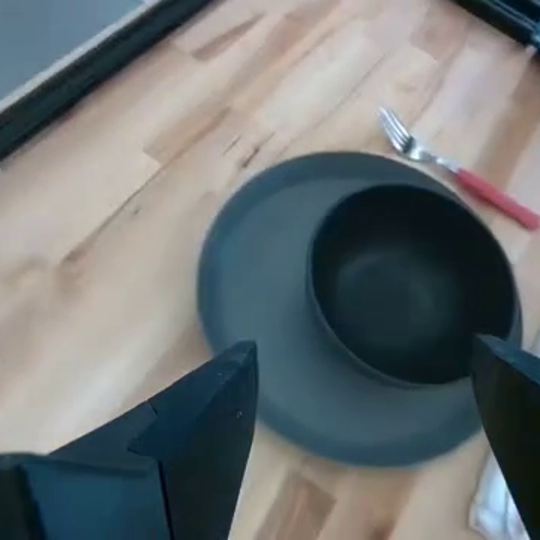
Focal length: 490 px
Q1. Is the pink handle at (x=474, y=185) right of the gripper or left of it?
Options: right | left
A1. right

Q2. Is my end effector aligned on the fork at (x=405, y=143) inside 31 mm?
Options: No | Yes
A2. No

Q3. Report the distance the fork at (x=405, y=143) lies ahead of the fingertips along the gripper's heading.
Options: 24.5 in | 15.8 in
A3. 15.8 in

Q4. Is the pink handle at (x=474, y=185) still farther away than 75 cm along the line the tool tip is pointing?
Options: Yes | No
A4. No

